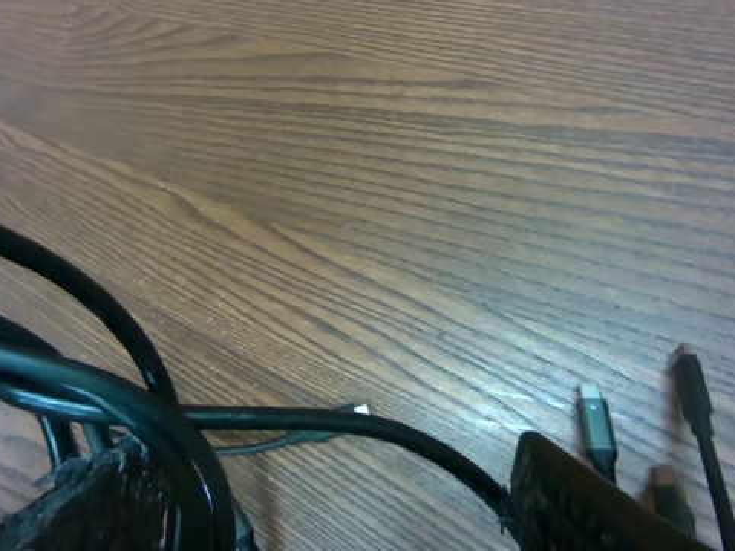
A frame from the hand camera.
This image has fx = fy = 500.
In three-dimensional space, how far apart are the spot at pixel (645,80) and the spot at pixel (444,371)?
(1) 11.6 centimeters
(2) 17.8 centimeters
2
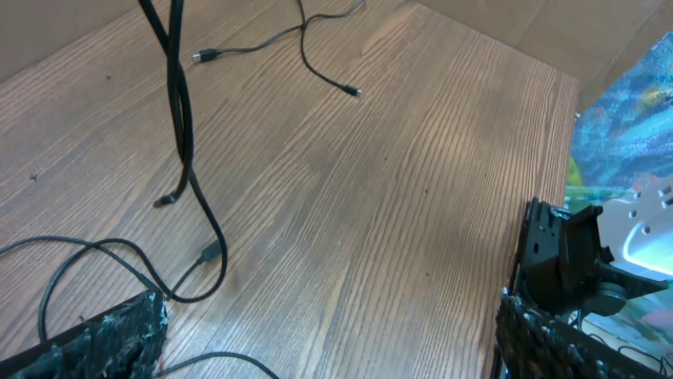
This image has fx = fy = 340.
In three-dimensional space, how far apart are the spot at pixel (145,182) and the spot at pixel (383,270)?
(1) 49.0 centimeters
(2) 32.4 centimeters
2
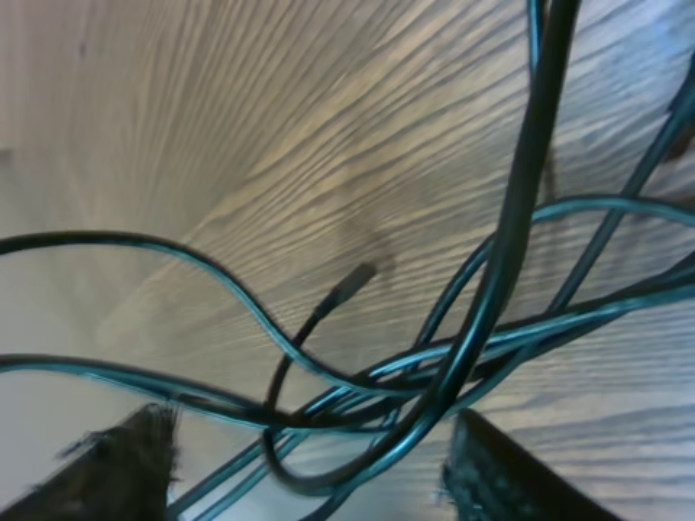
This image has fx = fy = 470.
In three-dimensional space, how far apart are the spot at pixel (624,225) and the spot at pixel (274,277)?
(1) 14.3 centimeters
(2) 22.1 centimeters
2
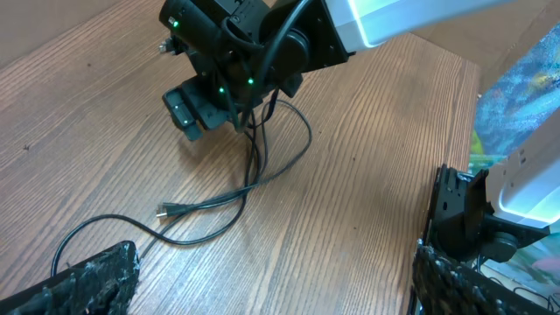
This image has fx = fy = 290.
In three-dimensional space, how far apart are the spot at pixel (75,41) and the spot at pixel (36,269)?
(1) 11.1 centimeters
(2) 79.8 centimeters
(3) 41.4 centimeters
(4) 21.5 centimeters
3
